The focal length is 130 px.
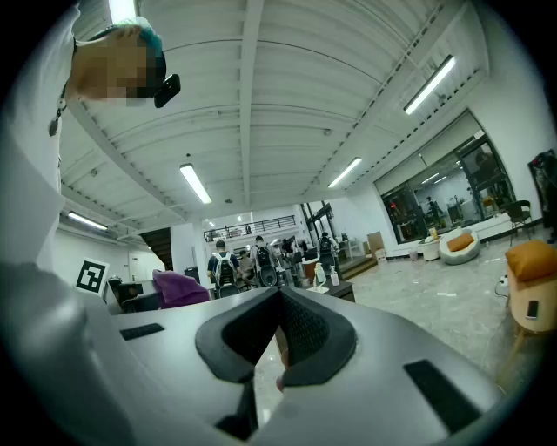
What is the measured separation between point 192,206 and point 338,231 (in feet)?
17.98

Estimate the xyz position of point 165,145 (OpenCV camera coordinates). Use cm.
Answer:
(-155.5, -106.2, 131.9)

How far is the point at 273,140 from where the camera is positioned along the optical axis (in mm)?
1917

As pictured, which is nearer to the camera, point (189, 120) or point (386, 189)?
point (189, 120)

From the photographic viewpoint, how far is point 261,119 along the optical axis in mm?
1498

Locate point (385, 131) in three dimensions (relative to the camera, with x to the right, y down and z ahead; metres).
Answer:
(2.278, -1.921, 2.004)

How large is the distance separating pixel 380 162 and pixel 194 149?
15.263 ft

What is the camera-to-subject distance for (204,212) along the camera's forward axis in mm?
3505

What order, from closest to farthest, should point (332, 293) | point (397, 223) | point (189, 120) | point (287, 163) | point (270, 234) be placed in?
1. point (332, 293)
2. point (189, 120)
3. point (287, 163)
4. point (397, 223)
5. point (270, 234)

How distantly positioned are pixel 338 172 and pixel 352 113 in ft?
5.88

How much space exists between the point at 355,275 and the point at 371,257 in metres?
1.21

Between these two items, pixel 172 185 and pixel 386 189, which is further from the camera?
pixel 386 189

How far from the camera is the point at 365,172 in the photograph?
371.3cm

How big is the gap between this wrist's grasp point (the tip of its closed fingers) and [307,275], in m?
3.83

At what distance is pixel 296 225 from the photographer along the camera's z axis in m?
5.55

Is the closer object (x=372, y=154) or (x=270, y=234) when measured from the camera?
(x=372, y=154)

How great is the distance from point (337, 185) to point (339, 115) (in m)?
2.91

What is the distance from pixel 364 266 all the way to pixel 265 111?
14.671ft

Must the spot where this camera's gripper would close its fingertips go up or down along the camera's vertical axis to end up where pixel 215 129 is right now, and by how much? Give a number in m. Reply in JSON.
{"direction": "up", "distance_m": 1.281}

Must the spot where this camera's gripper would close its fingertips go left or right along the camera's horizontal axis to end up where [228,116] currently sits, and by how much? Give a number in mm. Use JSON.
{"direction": "left", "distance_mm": 618}

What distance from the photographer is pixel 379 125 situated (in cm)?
184.6

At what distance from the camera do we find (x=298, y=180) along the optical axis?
338.7 centimetres

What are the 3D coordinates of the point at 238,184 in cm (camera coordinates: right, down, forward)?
(-90.7, -86.1, 285.5)

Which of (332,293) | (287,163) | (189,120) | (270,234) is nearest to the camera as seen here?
(332,293)

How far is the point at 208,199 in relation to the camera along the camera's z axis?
2.48 m

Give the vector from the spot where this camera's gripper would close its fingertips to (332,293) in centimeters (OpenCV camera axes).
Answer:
(46.5, 56.0, 90.6)

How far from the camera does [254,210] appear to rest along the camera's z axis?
3.90 metres
